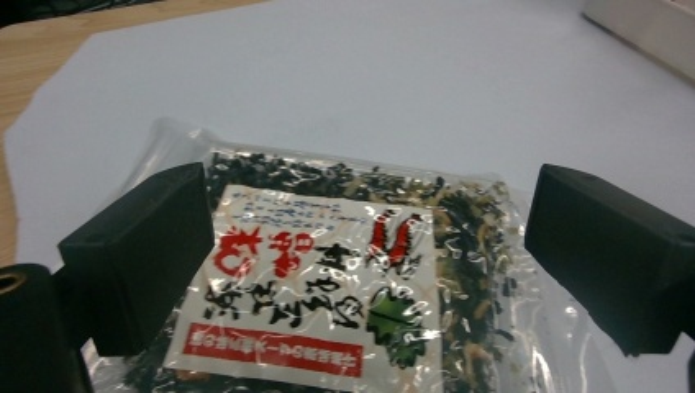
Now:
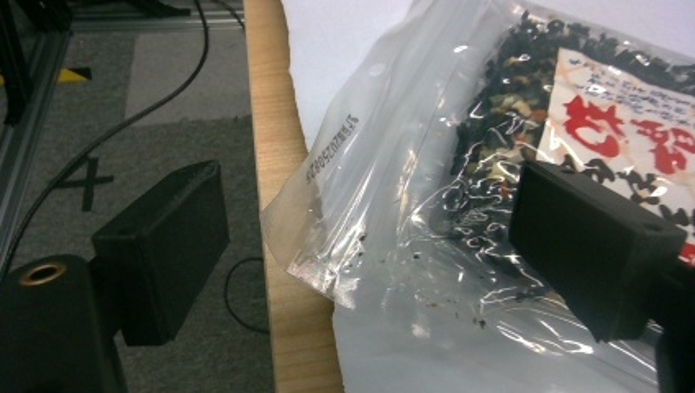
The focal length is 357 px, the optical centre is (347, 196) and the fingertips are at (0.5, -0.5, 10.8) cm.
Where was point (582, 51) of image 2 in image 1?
[245, 182]
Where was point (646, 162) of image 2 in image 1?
[269, 272]
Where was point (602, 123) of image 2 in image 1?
[243, 247]
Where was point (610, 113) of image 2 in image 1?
[254, 235]
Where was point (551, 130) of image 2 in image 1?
[201, 267]
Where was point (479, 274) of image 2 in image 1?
out of view
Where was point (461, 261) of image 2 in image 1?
out of view
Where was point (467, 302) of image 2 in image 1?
out of view
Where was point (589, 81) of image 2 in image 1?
[244, 209]
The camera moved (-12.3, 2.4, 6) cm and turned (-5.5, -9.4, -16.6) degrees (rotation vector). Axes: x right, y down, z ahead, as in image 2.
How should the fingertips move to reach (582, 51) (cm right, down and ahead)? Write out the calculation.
In image 1: (245, 182)
Lens distortion: small
Corrected for the turn = (245, 182) rotated by (5.5, 9.4, 16.6) degrees = (317, 129)
Parallax in x = 317 - 582 = -265 px
Pixels from centre = 317 - 347 = -30 px
Depth = (focal length * move right - pixels from centre * move ahead) / parallax = (357 * (-12.3) - (-30) * 6) / (-265) = (-4391.1 - (-180)) / (-265) = -4211.1 / (-265) = 15.9 cm
Right of the camera ≈ 10.6 cm
Down from the camera ≈ -6.6 cm
Offset = (right, down, depth) - fingertips = (10.6, -6.6, 15.9) - (0.5, -0.5, 10.8) = (10.1, -6.1, 5.1) cm
Is that point where the fingertips would close? no
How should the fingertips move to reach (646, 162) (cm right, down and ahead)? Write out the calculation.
In image 1: (269, 272)
Lens distortion: small
Corrected for the turn = (269, 272) rotated by (5.5, 9.4, 16.6) degrees = (316, 220)
Parallax in x = 316 - 646 = -330 px
Pixels from centre = 316 - 347 = -31 px
Depth = (focal length * move right - pixels from centre * move ahead) / parallax = (357 * (-12.3) - (-31) * 6) / (-330) = (-4391.1 - (-186)) / (-330) = -4205.1 / (-330) = 12.7 cm
Right of the camera ≈ 10.8 cm
Down from the camera ≈ -1.2 cm
Offset = (right, down, depth) - fingertips = (10.8, -1.2, 12.7) - (0.5, -0.5, 10.8) = (10.3, -0.7, 1.9) cm
Is that point where the fingertips would close? no
